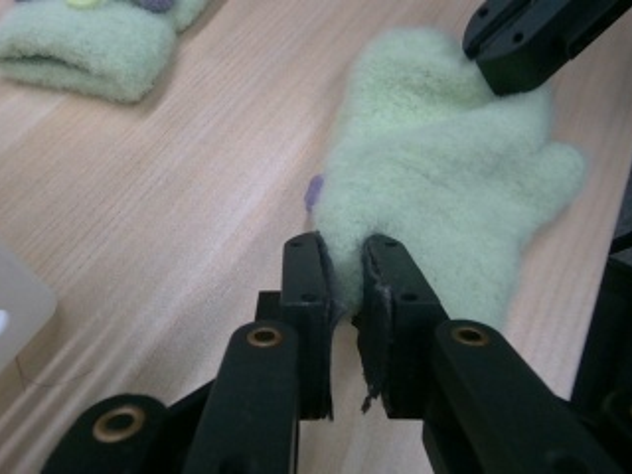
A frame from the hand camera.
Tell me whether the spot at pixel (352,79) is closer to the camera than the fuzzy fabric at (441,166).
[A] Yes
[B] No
B
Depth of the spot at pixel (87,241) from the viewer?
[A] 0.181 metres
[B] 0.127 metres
B
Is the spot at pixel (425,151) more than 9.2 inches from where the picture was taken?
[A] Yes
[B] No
B
